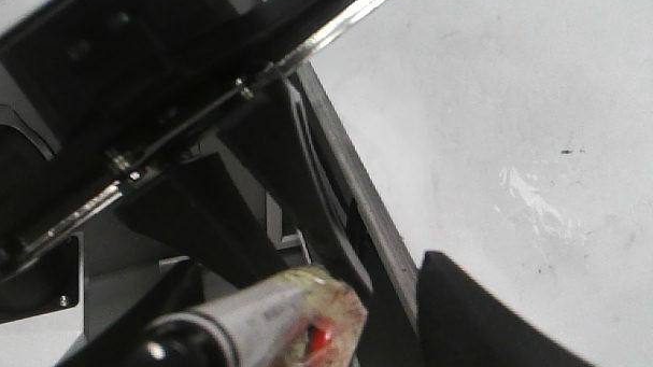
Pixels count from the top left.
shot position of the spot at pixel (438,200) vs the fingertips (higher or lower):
higher
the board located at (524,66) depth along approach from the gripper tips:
27.2 centimetres
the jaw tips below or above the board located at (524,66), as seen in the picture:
below
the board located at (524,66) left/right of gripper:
right
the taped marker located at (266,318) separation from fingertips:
3.2 centimetres
